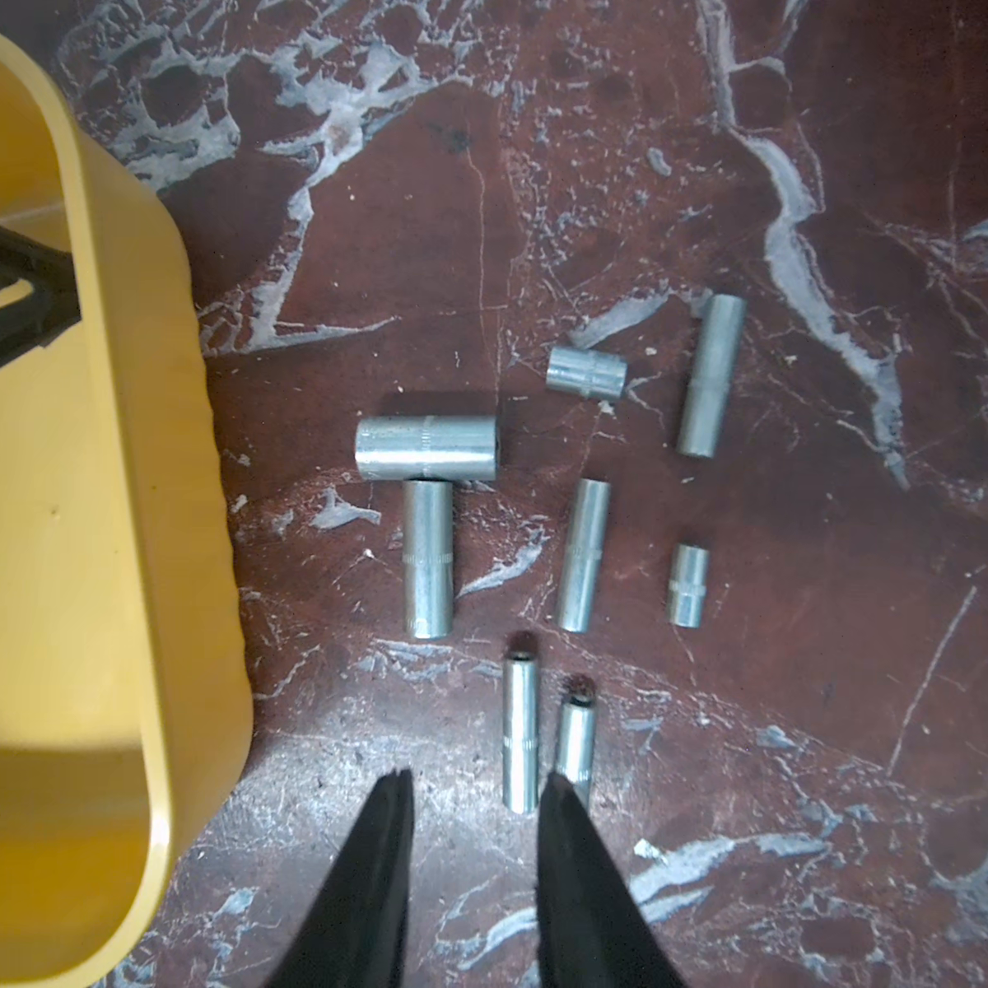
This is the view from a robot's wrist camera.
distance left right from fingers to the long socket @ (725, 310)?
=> 78 mm to the right
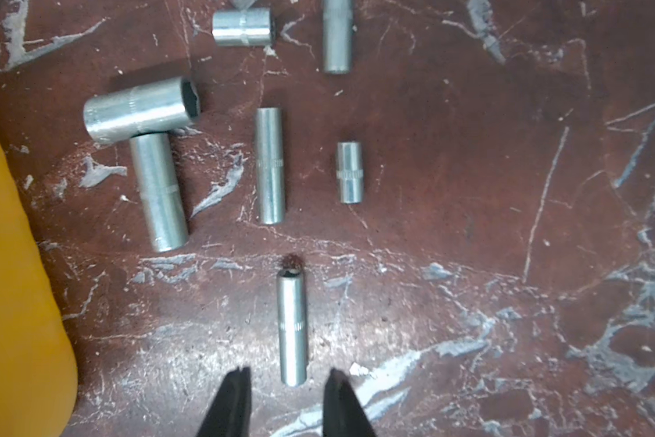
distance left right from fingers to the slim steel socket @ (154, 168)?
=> 57 mm to the left
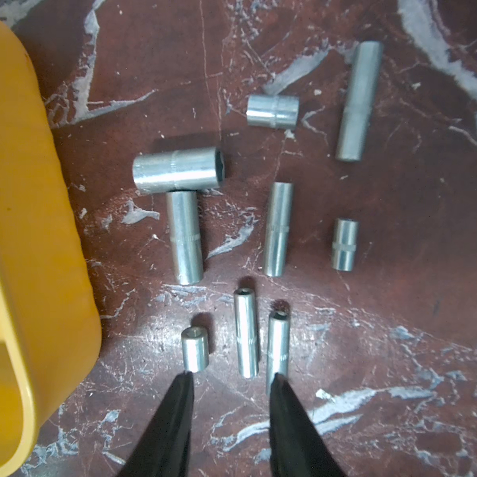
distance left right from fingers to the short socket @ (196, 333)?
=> 21 mm to the left
